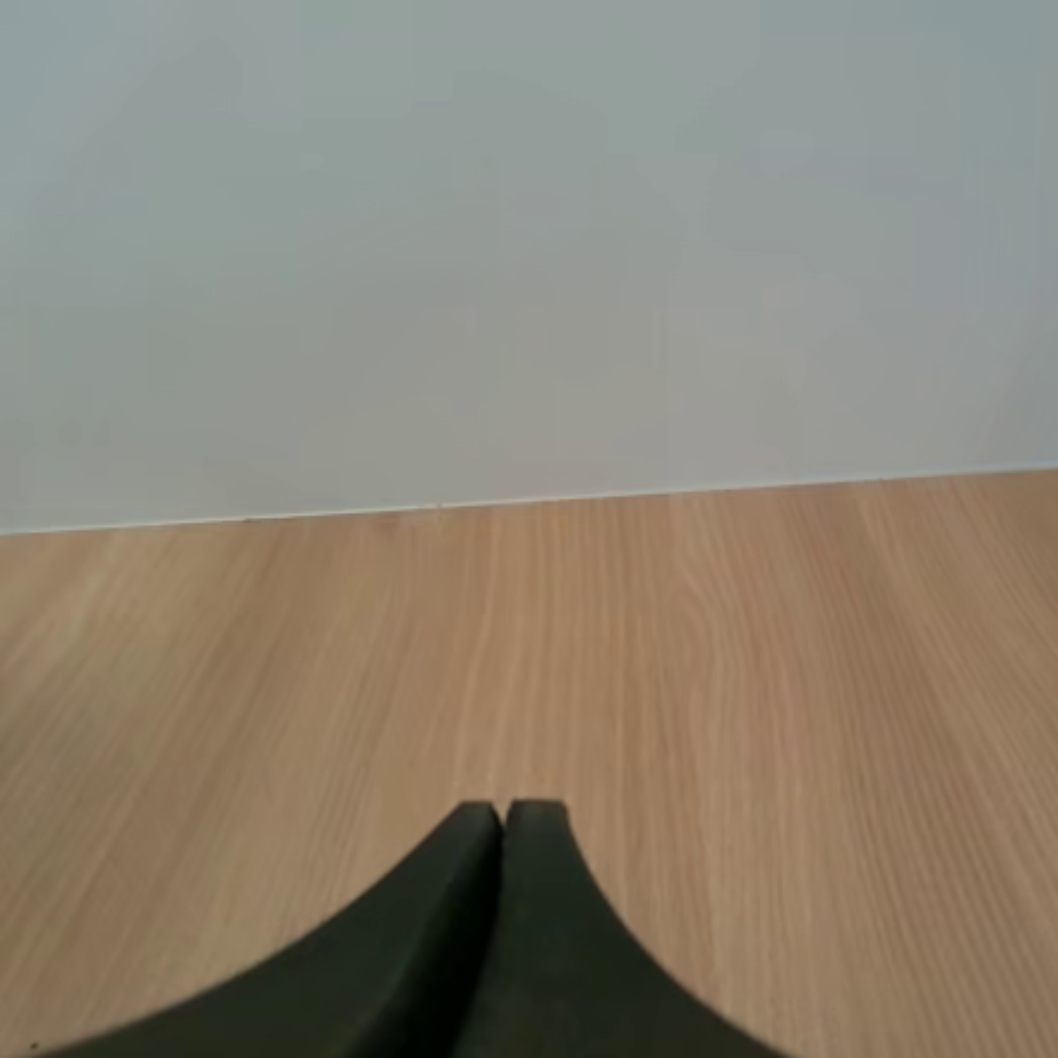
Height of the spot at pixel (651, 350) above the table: 7.1 cm
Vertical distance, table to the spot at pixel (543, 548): 0.0 cm
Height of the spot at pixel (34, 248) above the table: 13.2 cm
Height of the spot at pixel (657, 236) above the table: 11.8 cm
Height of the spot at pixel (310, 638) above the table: 0.0 cm
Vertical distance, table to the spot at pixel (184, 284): 11.3 cm
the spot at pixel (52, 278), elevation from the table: 11.9 cm
